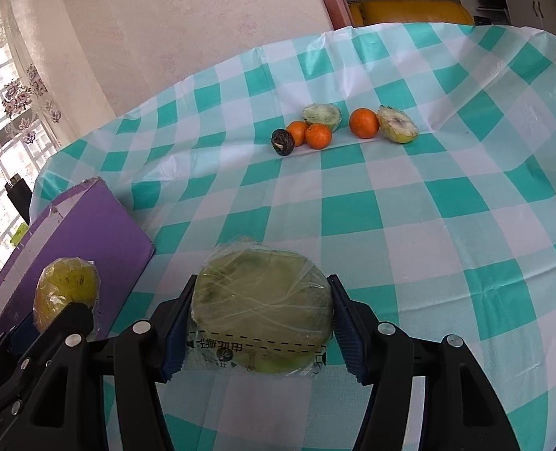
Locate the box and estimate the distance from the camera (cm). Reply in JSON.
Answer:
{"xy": [75, 242], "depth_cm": 18.0}

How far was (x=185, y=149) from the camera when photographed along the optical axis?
16.35 inches

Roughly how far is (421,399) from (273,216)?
0.219 meters

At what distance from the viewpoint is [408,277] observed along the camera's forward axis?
162mm

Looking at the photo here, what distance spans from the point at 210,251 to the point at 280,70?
1.148 ft

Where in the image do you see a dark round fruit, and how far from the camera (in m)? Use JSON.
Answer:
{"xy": [282, 141], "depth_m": 0.340}

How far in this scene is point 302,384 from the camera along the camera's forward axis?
0.433 feet

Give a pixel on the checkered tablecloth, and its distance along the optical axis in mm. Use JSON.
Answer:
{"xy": [421, 210], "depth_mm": 201}

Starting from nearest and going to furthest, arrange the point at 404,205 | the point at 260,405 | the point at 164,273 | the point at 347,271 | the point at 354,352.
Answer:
1. the point at 354,352
2. the point at 260,405
3. the point at 347,271
4. the point at 404,205
5. the point at 164,273

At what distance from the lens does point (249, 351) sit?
8.6 cm

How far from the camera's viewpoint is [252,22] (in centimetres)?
60.4

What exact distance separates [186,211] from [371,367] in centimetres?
32.6

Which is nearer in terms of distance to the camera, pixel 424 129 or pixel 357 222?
pixel 357 222

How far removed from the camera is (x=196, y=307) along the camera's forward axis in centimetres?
9.1

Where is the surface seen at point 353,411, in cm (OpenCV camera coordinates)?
(4.6, 10.9, 10.9)

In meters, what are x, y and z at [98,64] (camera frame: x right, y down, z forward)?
(-0.665, -0.606, 0.580)

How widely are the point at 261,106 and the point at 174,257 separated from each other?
313 millimetres

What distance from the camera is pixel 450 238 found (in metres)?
0.169

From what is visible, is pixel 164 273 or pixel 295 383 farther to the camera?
pixel 164 273

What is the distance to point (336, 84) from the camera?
0.371 m
